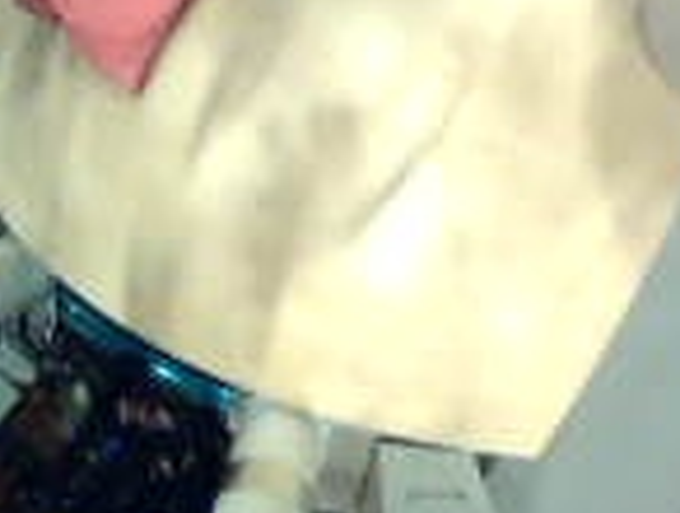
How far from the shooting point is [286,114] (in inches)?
12.88

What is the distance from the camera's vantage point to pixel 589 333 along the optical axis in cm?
35.2

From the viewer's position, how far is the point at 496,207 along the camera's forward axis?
1.059ft

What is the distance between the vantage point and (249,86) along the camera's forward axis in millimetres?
325

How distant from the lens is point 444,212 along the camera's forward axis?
332 millimetres

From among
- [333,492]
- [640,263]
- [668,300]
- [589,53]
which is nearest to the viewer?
[589,53]

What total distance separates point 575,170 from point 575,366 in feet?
0.838

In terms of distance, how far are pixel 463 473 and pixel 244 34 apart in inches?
54.97

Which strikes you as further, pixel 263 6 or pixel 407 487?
pixel 407 487

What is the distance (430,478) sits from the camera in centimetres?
113.3

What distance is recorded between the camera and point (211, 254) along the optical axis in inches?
14.90

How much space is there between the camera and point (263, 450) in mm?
361

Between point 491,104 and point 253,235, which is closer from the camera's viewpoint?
point 491,104

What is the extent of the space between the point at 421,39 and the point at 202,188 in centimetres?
25.3

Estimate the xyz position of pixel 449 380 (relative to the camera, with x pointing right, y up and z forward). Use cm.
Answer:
(11.6, -14.6, 39.1)

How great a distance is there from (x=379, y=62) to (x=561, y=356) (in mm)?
392

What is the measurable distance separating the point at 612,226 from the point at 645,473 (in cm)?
73.1

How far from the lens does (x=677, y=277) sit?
59.6 centimetres

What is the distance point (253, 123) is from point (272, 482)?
326 mm

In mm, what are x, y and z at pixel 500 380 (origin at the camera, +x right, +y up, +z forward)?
(178, -155, 384)

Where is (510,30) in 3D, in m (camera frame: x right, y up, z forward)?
(0.144, 0.221, 0.267)

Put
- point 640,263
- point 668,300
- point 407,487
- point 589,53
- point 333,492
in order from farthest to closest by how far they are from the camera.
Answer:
point 333,492 → point 407,487 → point 668,300 → point 640,263 → point 589,53

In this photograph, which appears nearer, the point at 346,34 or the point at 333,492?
the point at 346,34
